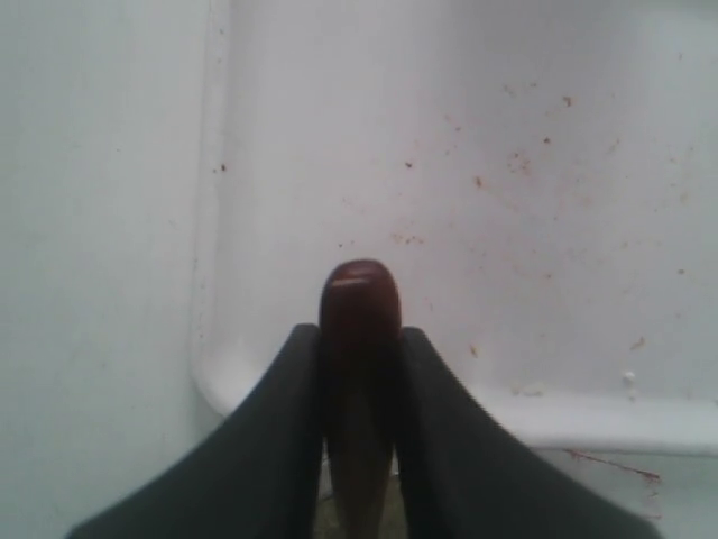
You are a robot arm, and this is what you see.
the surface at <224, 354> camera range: 0.206 m
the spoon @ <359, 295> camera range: 0.107 m
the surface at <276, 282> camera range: 0.207 m
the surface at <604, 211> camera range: 0.217 m
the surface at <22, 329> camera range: 0.199 m
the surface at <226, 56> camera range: 0.199 m
